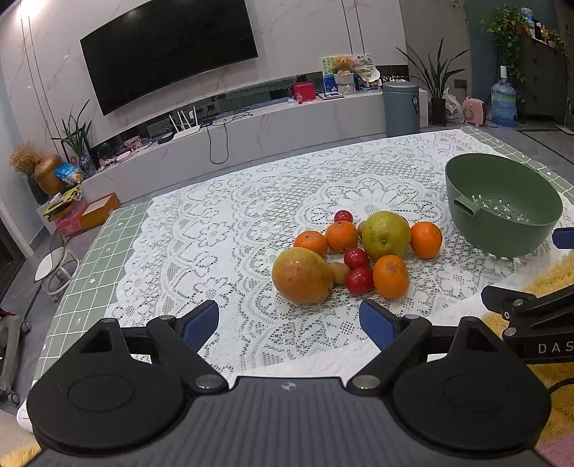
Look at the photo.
How far from the camera would you say the spot at (166, 343) is (m)?
About 0.08 m.
Is the spot at (231, 17) in front of the spot at (295, 93), as seen from the camera?
Yes.
Straight-line distance, the spot at (136, 290) to the spot at (231, 17) (m)?
About 1.80 m.
Work out how far the spot at (238, 61) is from the camera's viewpoint. [m]
About 1.50 m.
Can you estimate how far the spot at (313, 55) is from the spot at (238, 61) (m)?
About 0.55 m.
So which is further, the spot at (297, 85) or the spot at (136, 290)?
The spot at (297, 85).
At what distance from the camera does the spot at (313, 55) appear (m)?
About 1.61 m.
